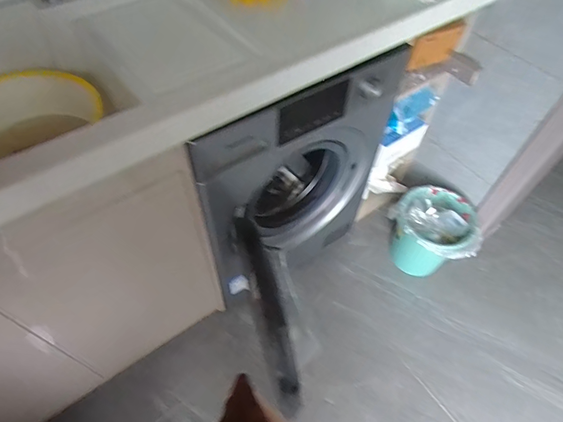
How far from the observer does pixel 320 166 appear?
1.196 m

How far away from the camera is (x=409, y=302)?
55.78 inches

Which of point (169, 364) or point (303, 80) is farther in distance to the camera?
point (169, 364)

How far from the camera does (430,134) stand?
1.421 metres

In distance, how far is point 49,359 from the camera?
1.004 meters

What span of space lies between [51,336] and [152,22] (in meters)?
0.834

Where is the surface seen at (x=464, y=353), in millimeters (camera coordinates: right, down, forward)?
(615, 477, 1260)

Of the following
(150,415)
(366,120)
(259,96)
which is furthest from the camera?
(150,415)

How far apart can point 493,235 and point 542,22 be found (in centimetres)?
84.6

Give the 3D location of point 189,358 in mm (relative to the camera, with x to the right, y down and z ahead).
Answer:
(-297, 476, 1218)

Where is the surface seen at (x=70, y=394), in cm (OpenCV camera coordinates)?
(-64.2, 55.8, 114.4)

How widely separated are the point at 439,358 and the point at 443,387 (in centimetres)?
8.8

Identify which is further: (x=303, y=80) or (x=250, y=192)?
(x=250, y=192)

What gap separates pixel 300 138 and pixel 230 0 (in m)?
0.342

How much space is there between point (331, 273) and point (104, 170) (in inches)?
43.25

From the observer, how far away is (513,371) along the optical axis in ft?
3.993

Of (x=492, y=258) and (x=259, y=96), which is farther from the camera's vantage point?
(x=492, y=258)

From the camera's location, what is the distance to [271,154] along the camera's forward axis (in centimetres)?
84.3

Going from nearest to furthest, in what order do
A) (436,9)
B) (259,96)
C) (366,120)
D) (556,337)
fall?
(259,96) → (436,9) → (366,120) → (556,337)

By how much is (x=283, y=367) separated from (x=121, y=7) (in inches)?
33.57

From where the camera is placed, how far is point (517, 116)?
1107 mm

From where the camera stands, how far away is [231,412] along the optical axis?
428mm

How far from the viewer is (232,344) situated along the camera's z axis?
1.255 metres
